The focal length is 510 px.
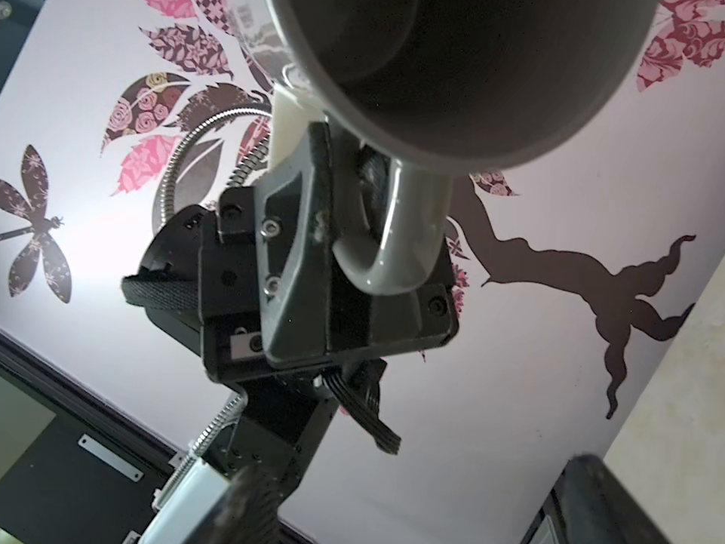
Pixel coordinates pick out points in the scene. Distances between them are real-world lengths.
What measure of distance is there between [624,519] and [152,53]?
30.63 inches

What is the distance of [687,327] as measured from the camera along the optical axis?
1.866 feet

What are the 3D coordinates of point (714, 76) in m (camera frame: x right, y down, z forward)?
(0.456, -0.235, 0.583)

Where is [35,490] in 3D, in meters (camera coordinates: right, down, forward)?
(-0.481, 0.295, 0.873)

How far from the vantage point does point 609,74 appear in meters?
0.091

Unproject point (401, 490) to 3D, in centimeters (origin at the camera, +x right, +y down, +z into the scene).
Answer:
(6.0, 27.8, 75.2)

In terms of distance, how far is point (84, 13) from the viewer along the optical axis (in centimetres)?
71.2

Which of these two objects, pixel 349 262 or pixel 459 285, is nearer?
pixel 349 262

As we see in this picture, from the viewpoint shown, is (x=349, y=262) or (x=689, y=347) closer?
(x=349, y=262)

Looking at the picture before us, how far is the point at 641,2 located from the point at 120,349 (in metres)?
0.813

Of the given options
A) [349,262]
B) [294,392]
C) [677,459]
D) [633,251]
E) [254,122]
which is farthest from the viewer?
[254,122]

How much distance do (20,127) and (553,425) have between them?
838mm

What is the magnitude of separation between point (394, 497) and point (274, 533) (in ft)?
2.293

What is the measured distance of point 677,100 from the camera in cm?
59.7

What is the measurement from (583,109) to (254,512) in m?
0.088

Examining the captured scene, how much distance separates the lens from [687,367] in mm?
537

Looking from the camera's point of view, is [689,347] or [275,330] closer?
[275,330]

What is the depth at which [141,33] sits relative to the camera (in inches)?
27.69

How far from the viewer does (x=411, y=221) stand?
109mm

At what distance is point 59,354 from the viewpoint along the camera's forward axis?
0.803 metres

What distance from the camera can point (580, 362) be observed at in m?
0.677

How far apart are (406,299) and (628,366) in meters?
0.600

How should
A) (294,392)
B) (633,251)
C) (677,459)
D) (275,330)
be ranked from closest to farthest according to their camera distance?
(275,330)
(294,392)
(677,459)
(633,251)
